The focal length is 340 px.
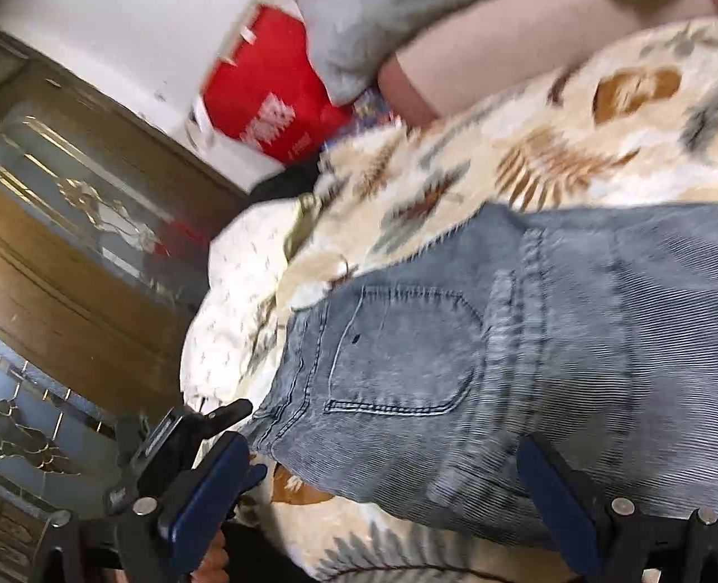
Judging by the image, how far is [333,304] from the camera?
32.3 centimetres

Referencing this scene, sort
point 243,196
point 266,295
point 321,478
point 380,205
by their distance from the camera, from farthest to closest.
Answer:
point 243,196, point 266,295, point 380,205, point 321,478

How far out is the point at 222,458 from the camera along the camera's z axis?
0.087 metres

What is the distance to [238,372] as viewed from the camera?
1.680 ft

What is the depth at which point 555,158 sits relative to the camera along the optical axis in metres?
0.276

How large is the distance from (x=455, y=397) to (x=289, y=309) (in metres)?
0.294

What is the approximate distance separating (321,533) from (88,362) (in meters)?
1.070

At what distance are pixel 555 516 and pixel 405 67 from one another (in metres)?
0.711

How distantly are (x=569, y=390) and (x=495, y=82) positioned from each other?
0.569 m

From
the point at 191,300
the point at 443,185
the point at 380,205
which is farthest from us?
the point at 191,300

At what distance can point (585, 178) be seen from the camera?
231mm

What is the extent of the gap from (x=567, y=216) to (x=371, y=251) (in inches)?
10.15

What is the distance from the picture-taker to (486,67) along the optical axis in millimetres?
485

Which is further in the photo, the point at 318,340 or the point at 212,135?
the point at 212,135

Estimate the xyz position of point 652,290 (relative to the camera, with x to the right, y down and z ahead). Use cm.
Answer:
(15.7, -0.7, 13.6)

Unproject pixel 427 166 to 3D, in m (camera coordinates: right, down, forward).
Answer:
(0.096, -0.183, 0.472)

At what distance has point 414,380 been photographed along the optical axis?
22.3 centimetres

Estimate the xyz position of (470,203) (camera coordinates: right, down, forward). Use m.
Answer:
(0.111, -0.092, 0.330)

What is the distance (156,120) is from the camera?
1081mm

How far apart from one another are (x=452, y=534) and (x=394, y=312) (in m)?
0.174

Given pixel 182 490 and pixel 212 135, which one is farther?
pixel 212 135

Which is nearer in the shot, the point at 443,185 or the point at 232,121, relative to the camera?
the point at 443,185

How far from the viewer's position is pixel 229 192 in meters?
1.298
